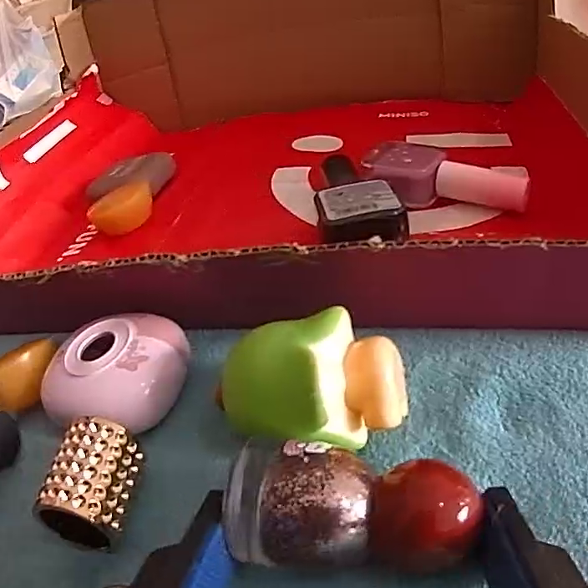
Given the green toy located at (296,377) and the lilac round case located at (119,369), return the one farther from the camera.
the lilac round case
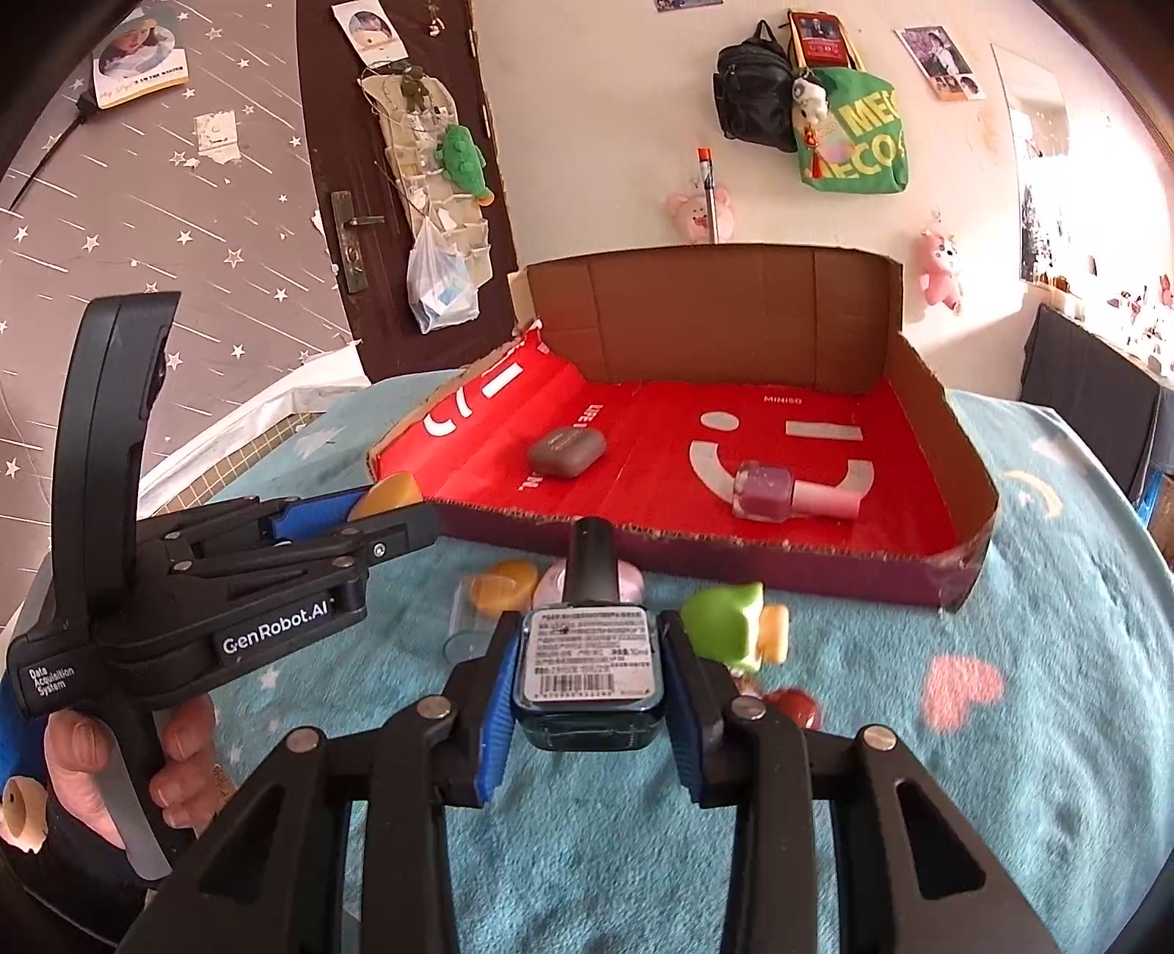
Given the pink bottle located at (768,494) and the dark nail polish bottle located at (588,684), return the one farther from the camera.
the pink bottle
